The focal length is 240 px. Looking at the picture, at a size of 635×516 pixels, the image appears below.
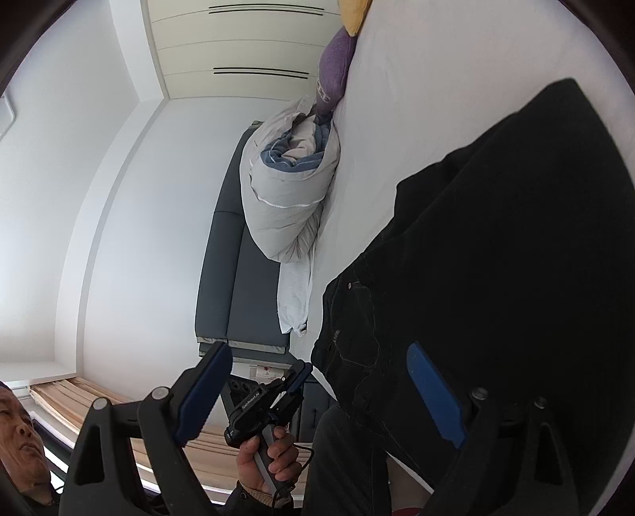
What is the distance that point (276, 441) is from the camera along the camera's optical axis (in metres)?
0.279

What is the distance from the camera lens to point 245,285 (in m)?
1.578

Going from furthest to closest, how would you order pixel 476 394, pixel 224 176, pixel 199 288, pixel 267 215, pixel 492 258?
pixel 224 176, pixel 199 288, pixel 267 215, pixel 492 258, pixel 476 394

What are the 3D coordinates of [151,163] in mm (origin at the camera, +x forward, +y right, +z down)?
(1749, -1613, -1057)

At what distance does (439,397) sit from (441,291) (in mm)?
96

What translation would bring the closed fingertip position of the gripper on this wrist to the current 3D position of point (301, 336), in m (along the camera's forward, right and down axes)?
(0.958, -0.084, 0.250)

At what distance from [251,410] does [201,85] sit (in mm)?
3091

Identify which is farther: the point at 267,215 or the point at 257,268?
the point at 257,268

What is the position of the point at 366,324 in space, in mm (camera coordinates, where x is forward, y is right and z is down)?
(298, 59, 64)

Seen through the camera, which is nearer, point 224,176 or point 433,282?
point 433,282

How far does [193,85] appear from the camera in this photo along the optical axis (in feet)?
6.131

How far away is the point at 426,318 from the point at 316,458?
36.6 cm

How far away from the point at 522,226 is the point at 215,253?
1.724 m

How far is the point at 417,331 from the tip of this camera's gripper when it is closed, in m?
0.097

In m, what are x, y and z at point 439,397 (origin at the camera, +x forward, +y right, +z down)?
(0.081, 0.048, 0.050)

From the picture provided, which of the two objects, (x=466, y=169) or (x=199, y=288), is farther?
(x=199, y=288)

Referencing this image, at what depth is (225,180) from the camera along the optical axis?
1756mm

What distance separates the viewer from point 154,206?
65.52 inches

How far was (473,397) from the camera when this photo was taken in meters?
0.067

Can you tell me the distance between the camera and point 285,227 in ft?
2.926

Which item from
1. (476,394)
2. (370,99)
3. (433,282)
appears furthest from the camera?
(370,99)

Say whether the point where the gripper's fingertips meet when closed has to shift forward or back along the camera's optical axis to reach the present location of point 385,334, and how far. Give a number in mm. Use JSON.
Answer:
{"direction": "forward", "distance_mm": 110}

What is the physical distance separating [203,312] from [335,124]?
4.473 feet

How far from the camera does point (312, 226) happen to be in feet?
3.474

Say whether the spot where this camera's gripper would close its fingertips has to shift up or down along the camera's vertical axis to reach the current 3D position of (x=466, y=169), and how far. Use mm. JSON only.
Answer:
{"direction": "up", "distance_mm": 105}

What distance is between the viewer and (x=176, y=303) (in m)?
1.535

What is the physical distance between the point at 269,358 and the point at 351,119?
1403 mm
